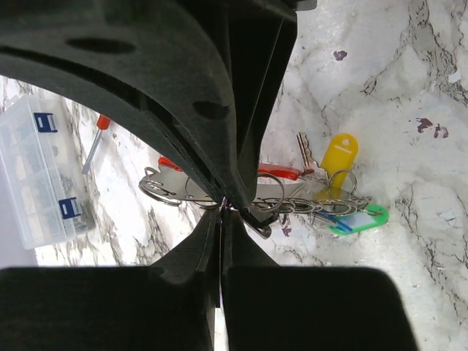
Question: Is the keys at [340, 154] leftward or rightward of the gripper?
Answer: right

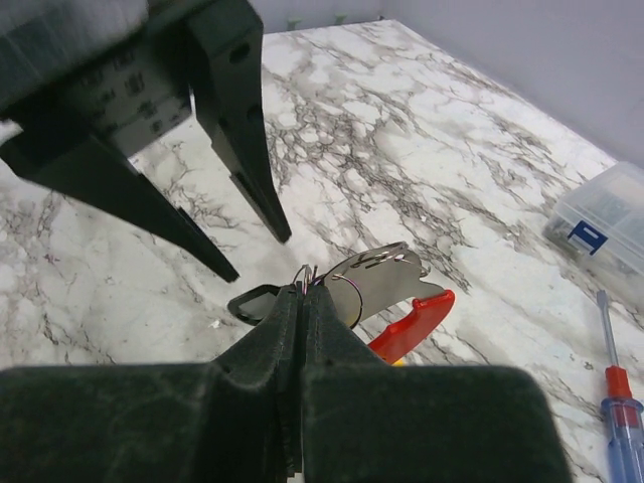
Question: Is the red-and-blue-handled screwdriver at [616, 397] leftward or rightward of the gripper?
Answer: right

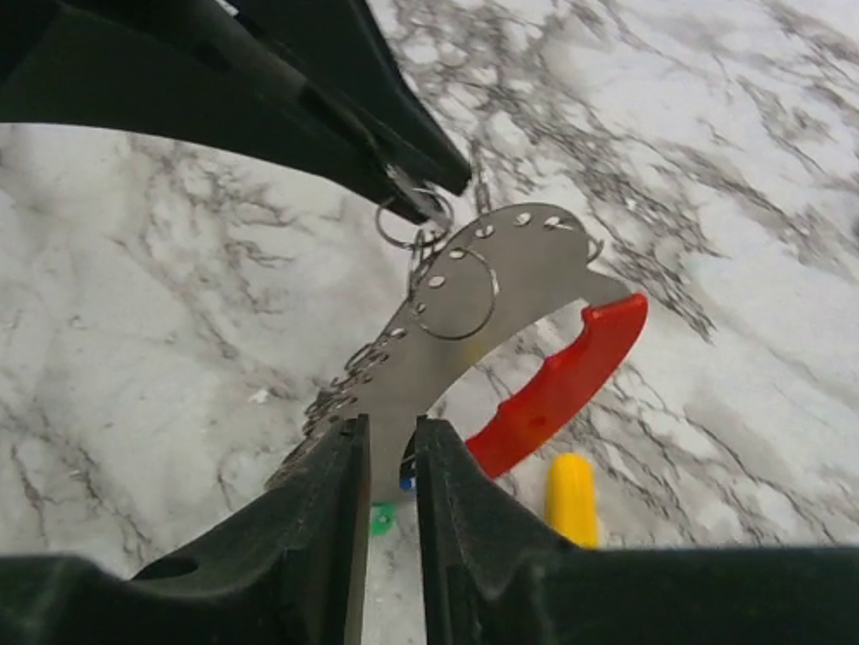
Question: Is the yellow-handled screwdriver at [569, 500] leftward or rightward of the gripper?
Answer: right

